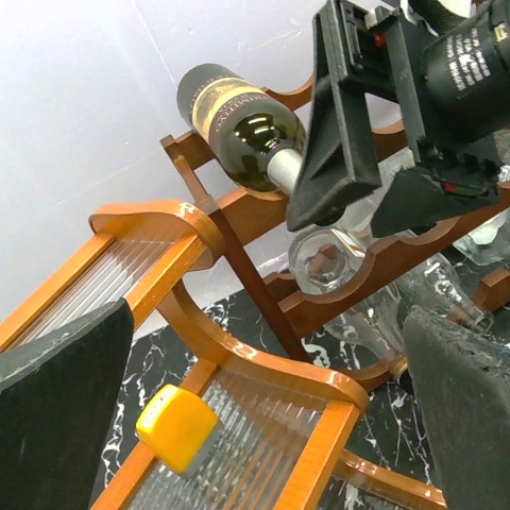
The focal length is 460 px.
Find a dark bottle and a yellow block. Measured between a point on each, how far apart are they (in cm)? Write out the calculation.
Dark bottle: pixel (251, 128), depth ~ 35.8 cm
Yellow block: pixel (179, 420), depth ~ 28.6 cm
Difference across the image ~ 20.7 cm
Depth difference = 35.8 - 28.6 = 7.2 cm
Total distance = sqrt(difference across the image**2 + depth difference**2) = sqrt(20.7**2 + 7.2**2) = 21.9 cm
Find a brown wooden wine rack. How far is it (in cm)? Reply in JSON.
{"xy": [248, 213], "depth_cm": 33.2}
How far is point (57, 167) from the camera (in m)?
0.591
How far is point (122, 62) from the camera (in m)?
0.542
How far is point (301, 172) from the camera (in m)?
0.270
